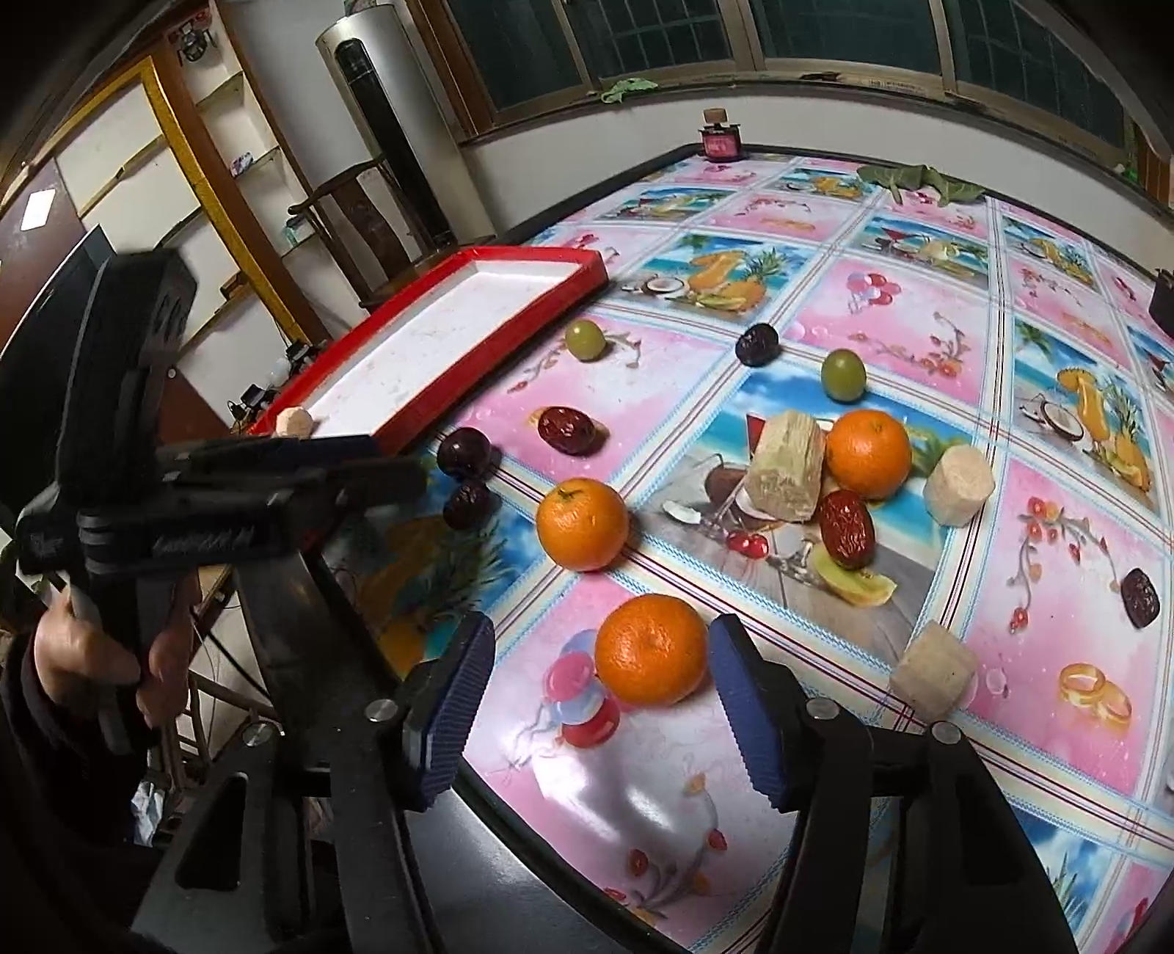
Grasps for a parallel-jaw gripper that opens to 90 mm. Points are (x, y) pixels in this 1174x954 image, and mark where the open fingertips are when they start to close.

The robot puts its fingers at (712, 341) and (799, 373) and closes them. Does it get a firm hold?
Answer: Yes

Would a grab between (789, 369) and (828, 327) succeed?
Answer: No

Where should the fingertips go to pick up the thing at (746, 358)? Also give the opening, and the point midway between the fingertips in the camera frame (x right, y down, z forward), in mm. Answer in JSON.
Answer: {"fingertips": [[729, 341], [788, 363]], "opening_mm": 39, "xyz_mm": [88, -85, 229]}

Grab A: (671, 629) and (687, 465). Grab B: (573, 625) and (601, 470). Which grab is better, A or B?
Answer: B

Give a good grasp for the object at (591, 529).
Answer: [[528, 573], [653, 503]]

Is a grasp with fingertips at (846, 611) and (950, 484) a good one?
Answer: No

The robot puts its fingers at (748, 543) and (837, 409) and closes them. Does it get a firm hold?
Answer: Yes

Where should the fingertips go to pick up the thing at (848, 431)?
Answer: [[727, 500], [916, 465]]

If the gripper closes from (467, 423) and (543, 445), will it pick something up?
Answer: No

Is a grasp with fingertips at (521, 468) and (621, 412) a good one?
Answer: Yes

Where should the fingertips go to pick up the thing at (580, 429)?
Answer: [[544, 466], [594, 412]]

